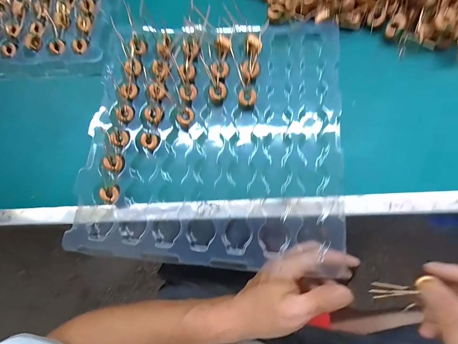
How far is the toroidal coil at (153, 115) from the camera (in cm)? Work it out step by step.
Endpoints: (143, 113), (163, 113)
Actual size ≈ 2.4 cm
Size in pixels = 163 − 143 = 20 px
Focal length ≈ 240 px
Depth = focal length × actual size ÷ size in pixels = 240 × 2.4 ÷ 20 = 28.8 cm
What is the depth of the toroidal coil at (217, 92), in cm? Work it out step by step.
Endpoints: (218, 81), (218, 105)
Actual size ≈ 2.9 cm
Size in pixels = 105 − 81 = 24 px
Depth = focal length × actual size ÷ size in pixels = 240 × 2.9 ÷ 24 = 29.0 cm
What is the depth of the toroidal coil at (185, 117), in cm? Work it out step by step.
Endpoints: (178, 123), (193, 111)
Actual size ≈ 2.2 cm
Size in pixels = √((193 − 178)² + (123 − 111)²) = 19 px
Depth = focal length × actual size ÷ size in pixels = 240 × 2.2 ÷ 19 = 27.8 cm
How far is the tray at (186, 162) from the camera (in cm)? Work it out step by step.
Endpoints: (61, 240), (345, 239)
Actual size ≈ 32.9 cm
Size in pixels = √((345 − 61)² + (240 − 239)²) = 284 px
Depth = focal length × actual size ÷ size in pixels = 240 × 32.9 ÷ 284 = 27.8 cm
